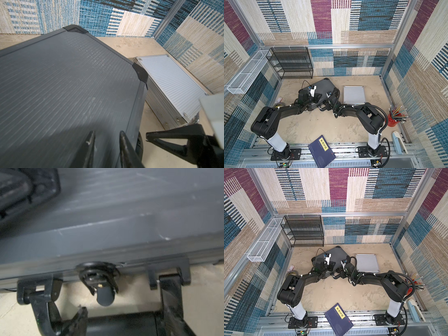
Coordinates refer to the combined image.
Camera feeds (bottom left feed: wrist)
Aligning the claw with the grey case near (145, 170) in the tool frame takes 1 centimeter to the right and 9 centimeters up.
The axial distance from the jaws to the grey case near (145, 170) is 3 centimeters.
The black handle near (119, 329) is located 5 centimeters from the end effector's fingertips.
